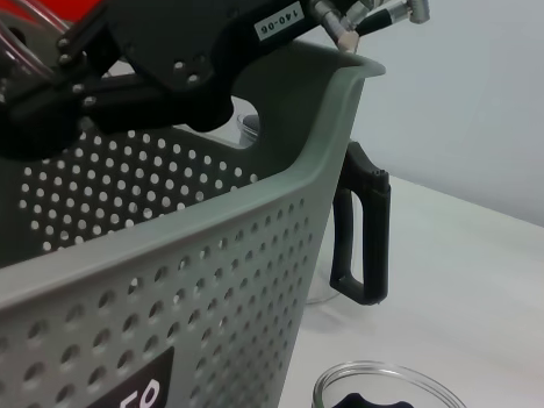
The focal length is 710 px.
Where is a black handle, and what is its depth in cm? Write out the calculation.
Position in the image: (362, 178)
Opposite edges: (358, 302), (363, 150)
Size in the image = √((363 − 358)² + (302 − 150)²) = 152 px
Physical size ≈ 10.5 cm
Distance = focal length × physical size / size in the image = 710 × 10.5 / 152 = 49.0 cm
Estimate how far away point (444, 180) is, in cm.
91.4
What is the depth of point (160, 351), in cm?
19.8
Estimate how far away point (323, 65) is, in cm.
34.3
